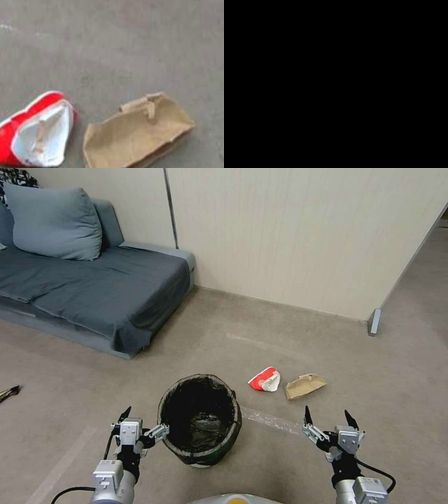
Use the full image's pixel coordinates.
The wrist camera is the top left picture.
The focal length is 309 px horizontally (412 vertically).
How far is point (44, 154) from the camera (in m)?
0.510
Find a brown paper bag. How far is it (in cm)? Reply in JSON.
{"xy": [130, 139], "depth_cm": 51.8}
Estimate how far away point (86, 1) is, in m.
0.886
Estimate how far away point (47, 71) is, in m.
0.680
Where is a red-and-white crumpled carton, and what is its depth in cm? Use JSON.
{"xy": [31, 137], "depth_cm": 49.8}
